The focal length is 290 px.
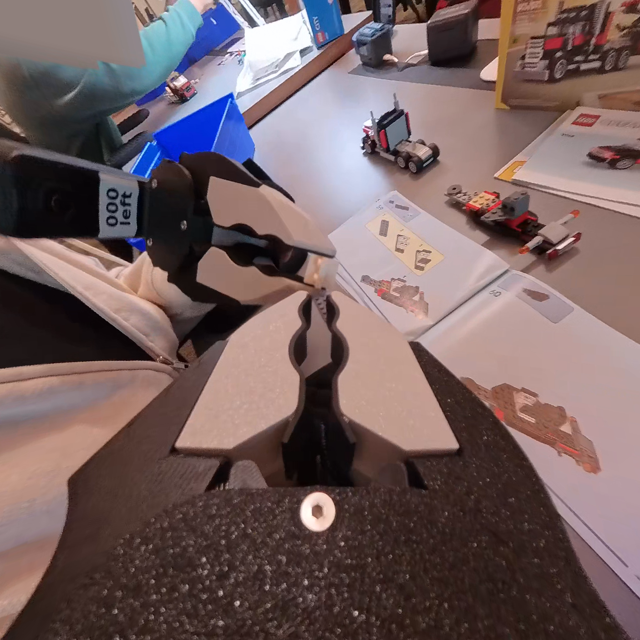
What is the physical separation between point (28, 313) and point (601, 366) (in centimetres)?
41.0

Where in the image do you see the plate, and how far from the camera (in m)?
(329, 267), 0.151 m

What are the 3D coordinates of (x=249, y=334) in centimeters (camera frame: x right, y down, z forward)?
(-2.4, 0.5, 9.9)

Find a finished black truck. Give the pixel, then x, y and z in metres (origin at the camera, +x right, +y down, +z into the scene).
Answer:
(398, 145), at (0.112, -0.248, 0.401)

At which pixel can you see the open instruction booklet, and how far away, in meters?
[426,252], 0.315 meters

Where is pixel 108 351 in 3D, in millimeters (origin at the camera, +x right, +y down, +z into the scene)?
(-168, 26, 233)

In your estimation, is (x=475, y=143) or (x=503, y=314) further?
(x=475, y=143)

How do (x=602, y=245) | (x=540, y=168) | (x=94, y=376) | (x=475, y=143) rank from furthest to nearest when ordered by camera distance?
(x=475, y=143) → (x=540, y=168) → (x=602, y=245) → (x=94, y=376)

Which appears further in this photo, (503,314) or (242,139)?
(242,139)

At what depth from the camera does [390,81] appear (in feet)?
1.80

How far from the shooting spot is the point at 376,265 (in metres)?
0.33

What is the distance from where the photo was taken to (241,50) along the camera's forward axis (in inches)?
41.46

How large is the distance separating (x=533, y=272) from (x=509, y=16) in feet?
0.97

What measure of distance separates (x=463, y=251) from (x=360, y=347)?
0.838ft

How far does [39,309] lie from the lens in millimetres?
213

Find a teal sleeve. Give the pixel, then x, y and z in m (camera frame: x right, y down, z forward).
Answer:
(159, 45), at (-0.419, -0.720, 0.744)

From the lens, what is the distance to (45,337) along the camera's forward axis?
203 mm

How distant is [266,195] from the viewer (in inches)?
6.10

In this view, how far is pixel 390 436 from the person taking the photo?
0.220ft

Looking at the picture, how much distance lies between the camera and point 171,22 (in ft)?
2.44

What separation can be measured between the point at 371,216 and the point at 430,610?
0.39 meters
